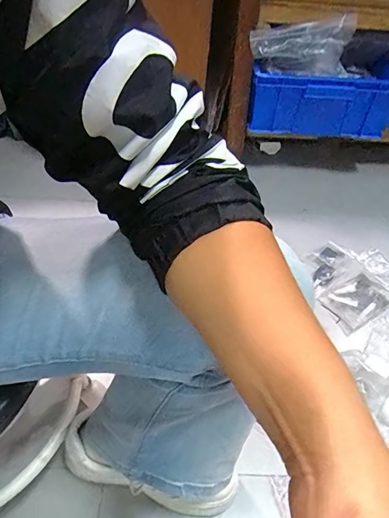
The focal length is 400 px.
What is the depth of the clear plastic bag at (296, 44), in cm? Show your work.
Endpoints: (249, 36), (353, 36)
Actual size: about 22.1 cm
Size in pixels = 353 - 249 = 104 px
Depth = focal length * actual size / size in pixels = 400 * 22.1 / 104 = 85.0 cm
